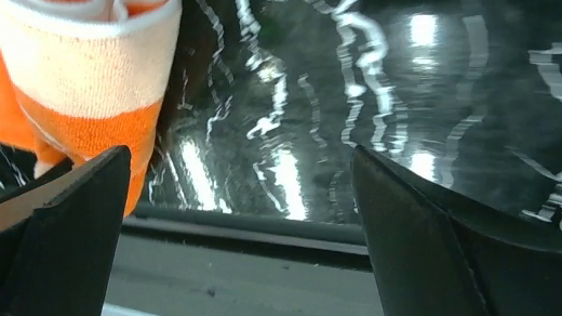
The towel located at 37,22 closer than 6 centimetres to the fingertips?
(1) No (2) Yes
(1)
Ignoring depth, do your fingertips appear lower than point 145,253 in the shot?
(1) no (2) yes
(1)
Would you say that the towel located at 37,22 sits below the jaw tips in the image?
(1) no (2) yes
(1)
